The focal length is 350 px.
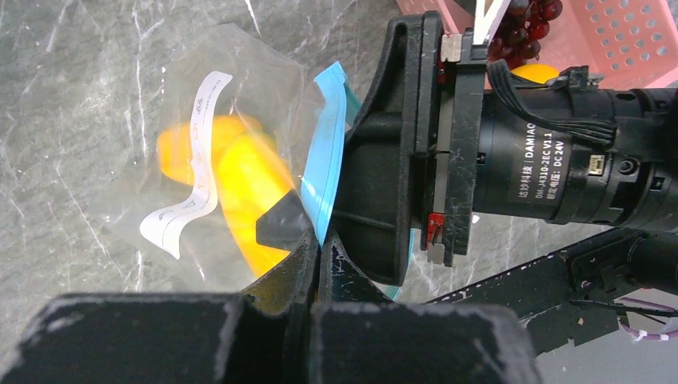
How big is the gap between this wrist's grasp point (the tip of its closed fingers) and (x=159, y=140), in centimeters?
26.4

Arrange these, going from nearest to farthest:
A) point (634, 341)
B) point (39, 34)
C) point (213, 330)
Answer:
point (213, 330) → point (39, 34) → point (634, 341)

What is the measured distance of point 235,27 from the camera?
1.132 feet

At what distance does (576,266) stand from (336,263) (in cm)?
43.1

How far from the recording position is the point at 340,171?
137 millimetres

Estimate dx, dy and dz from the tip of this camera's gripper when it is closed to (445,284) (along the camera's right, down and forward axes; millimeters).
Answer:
(131, 87, 249)

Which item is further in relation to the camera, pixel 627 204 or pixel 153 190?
pixel 153 190

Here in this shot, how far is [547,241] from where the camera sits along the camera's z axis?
41.6 centimetres

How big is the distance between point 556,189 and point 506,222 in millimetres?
300

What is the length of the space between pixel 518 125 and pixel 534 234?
33.5 centimetres

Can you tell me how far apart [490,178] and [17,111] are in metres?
0.410

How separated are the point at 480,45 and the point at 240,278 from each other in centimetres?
30.4

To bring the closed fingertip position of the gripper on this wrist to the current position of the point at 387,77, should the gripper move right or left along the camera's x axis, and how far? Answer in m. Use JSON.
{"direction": "right", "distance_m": 0.024}

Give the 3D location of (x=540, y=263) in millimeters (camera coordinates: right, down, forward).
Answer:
(246, 84, 415)

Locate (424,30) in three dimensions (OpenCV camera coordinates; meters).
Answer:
(0.029, -0.055, 0.115)

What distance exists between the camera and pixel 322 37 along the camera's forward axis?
1.180 ft

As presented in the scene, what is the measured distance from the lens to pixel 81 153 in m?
0.330

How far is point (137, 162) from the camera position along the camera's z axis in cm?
33.8

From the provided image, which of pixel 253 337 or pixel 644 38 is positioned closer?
pixel 253 337

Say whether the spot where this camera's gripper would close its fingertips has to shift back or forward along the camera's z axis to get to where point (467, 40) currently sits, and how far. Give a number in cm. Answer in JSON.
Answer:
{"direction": "back", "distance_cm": 3.1}

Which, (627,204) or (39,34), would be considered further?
(39,34)

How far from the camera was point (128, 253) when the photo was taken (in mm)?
342

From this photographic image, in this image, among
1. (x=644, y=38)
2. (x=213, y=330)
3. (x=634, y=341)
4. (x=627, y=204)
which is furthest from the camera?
(x=634, y=341)

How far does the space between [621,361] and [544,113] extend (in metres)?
0.491

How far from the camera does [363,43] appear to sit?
367mm

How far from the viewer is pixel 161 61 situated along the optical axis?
336 millimetres

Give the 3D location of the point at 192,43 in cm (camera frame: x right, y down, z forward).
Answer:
(-14.4, -14.9, 33.8)
